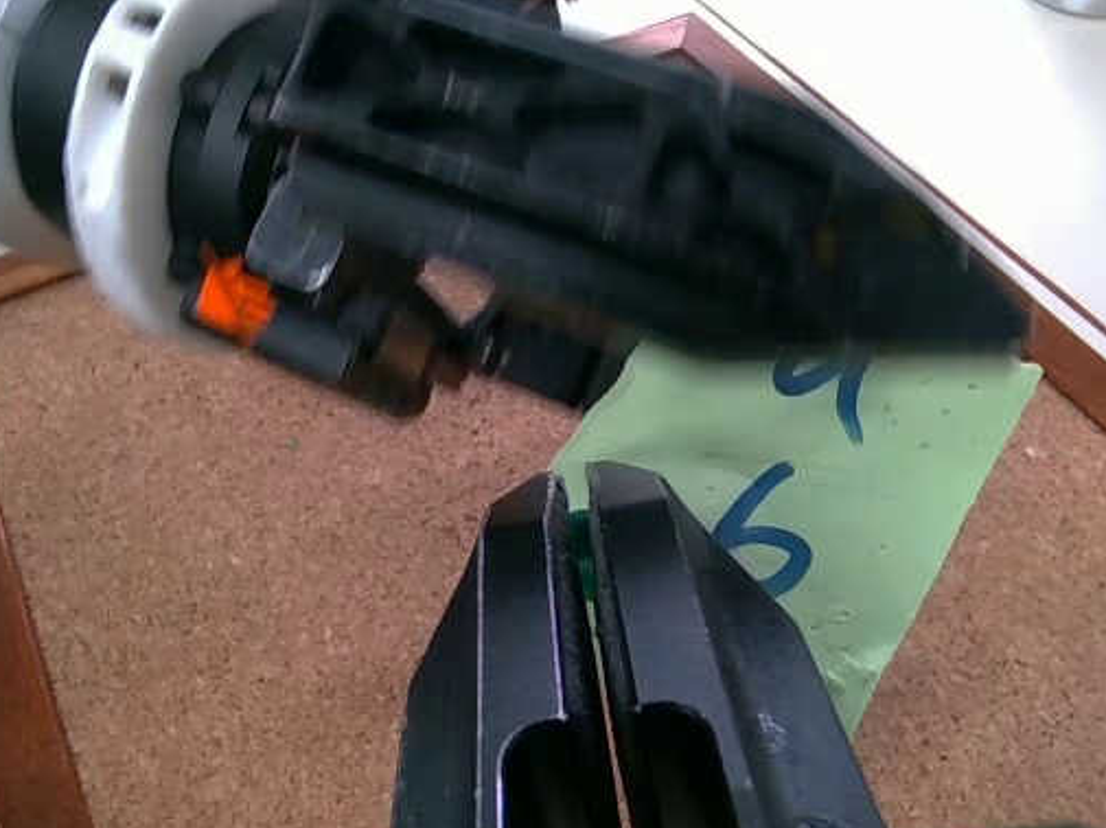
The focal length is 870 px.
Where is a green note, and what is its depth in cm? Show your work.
Pixel: (866, 458)
Edges: (624, 376), (947, 551)
Size in pixels = sqrt((947 - 624)^2 + (551 - 376)^2) = 367 px
Real size ≈ 4.9 cm
Depth = focal length * real size / size in pixels = 870 * 4.9 / 367 = 11.6 cm
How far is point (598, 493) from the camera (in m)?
0.084
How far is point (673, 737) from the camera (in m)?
0.062
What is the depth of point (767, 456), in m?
0.115
